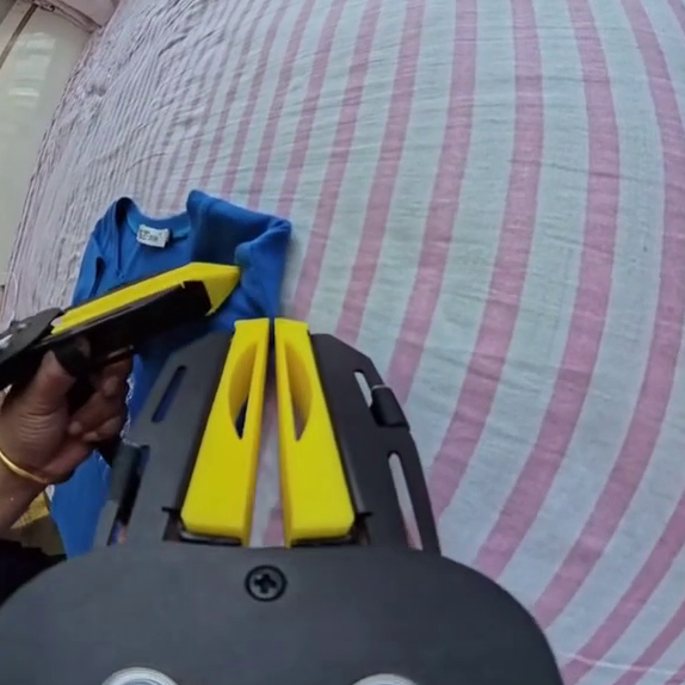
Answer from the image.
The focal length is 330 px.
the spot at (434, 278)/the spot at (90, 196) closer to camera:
spot at (434, 278)
